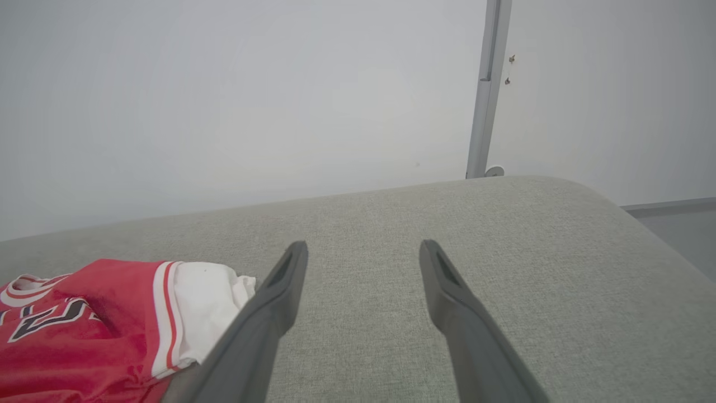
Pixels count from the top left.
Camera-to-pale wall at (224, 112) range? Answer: about 469 mm
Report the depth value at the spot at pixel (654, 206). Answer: about 710 mm
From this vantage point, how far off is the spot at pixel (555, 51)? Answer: about 499 mm
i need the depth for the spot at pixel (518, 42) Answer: about 488 mm
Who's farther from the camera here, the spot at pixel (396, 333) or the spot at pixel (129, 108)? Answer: the spot at pixel (129, 108)
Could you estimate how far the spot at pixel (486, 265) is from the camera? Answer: about 260 mm
